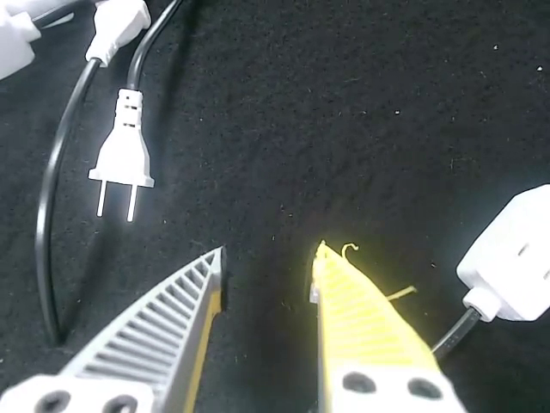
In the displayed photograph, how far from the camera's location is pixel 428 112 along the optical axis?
17.9 cm

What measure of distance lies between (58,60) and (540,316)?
0.233 metres

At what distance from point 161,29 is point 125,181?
0.071 m

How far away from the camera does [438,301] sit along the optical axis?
0.155 m

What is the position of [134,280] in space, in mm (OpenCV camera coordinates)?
(-52, 32, 156)

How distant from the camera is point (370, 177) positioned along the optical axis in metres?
0.169

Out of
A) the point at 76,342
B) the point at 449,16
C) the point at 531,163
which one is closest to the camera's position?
the point at 76,342

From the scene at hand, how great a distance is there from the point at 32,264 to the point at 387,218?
145 millimetres

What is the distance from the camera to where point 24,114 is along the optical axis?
17.4 cm

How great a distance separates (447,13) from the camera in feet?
0.641

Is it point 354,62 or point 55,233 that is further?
point 354,62

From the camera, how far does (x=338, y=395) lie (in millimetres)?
71

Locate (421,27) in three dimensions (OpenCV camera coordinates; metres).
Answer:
(0.077, -0.085, 0.193)

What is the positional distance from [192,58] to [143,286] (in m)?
0.107

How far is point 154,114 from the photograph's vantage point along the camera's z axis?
177 millimetres

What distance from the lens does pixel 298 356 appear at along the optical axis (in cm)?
14.9

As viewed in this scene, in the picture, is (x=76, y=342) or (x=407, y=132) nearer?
(x=76, y=342)

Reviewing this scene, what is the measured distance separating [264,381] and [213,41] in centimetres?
15.2

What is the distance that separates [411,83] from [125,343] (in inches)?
6.44

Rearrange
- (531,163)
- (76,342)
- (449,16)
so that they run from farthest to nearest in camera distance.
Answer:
(449,16) → (531,163) → (76,342)

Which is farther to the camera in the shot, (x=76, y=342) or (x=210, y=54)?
(x=210, y=54)

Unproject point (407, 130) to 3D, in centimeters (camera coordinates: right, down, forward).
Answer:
(6.4, -3.1, 17.6)

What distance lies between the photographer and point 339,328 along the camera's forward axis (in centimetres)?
9.1
